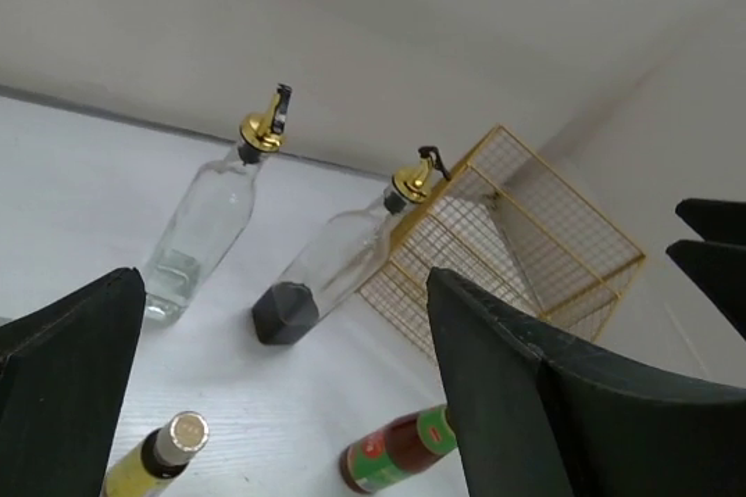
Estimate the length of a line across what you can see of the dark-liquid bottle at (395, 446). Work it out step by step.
True size ≈ 4.8 cm
Edges: (386, 425), (409, 475)
Size in pixels = √((409 − 386)² + (475 − 425)²) = 55 px
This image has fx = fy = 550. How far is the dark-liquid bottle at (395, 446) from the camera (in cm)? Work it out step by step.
Depth = focal length × true size ÷ size in pixels = 550 × 4.8 ÷ 55 = 48.0 cm
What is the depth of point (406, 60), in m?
0.766
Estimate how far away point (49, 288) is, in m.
0.522
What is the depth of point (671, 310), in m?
0.819
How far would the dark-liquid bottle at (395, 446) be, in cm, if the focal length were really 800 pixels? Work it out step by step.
Depth = focal length × true size ÷ size in pixels = 800 × 4.8 ÷ 55 = 69.8 cm
